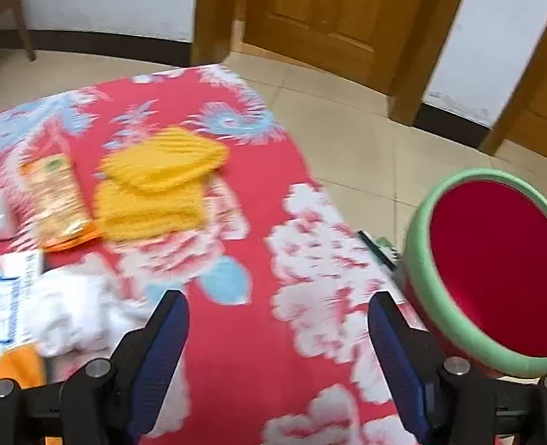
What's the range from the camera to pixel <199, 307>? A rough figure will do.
22 cm
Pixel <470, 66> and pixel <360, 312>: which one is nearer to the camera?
pixel <360, 312>
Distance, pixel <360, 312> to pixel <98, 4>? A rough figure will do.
169 cm
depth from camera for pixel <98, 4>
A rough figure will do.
124 cm
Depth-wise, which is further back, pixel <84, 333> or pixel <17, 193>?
pixel <17, 193>
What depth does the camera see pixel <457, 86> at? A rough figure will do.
120 cm
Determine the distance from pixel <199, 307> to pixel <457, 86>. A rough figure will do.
138 cm
